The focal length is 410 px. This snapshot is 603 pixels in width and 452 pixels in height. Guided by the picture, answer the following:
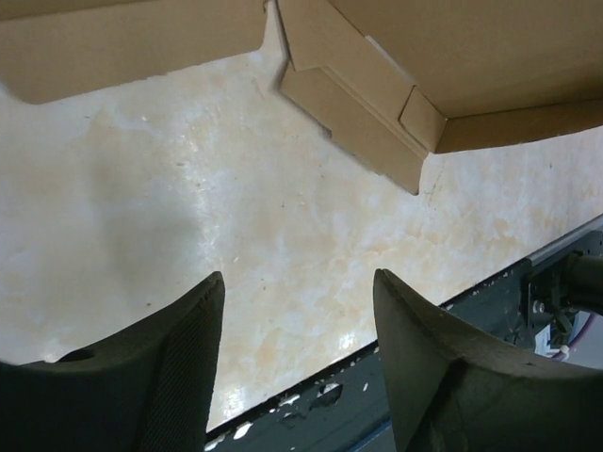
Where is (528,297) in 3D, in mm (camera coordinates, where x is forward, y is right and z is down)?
(406, 227, 71)

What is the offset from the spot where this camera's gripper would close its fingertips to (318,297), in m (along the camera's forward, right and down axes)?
(0.094, 0.010, 0.023)

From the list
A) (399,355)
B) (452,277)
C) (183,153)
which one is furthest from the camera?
(452,277)

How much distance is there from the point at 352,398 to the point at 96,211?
0.663ft

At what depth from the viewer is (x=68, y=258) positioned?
0.159 m

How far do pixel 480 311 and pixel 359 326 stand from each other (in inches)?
5.95

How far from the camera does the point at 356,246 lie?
10.11 inches

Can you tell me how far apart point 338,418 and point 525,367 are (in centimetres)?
22.5

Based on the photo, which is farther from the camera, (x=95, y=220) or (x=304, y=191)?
(x=304, y=191)

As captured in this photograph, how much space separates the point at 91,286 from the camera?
0.166m

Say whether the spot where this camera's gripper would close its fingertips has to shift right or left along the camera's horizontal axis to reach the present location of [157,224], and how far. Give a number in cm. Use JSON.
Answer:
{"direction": "left", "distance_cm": 6.3}

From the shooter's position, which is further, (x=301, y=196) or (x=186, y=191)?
(x=301, y=196)

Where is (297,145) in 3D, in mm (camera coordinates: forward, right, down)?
(219, -2, -43)

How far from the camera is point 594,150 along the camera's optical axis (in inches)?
18.87

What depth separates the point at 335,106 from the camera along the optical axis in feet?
0.753

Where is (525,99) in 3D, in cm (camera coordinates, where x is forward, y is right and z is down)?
(23.1, 12.8, -7.3)

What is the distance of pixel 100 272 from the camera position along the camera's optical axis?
6.58 inches

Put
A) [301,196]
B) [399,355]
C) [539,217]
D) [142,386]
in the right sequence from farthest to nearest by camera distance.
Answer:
[539,217] → [301,196] → [399,355] → [142,386]

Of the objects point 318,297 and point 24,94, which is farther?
point 318,297

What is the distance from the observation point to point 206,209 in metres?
0.192

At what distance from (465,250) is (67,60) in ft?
0.991

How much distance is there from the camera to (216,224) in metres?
0.196

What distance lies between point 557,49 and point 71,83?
0.214m

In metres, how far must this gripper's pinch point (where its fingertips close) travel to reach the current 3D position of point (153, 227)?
0.073

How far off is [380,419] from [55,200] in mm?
253

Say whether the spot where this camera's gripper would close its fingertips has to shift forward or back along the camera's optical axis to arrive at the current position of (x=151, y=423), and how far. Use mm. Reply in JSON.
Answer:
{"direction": "back", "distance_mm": 77}

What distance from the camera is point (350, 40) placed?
22.9 centimetres
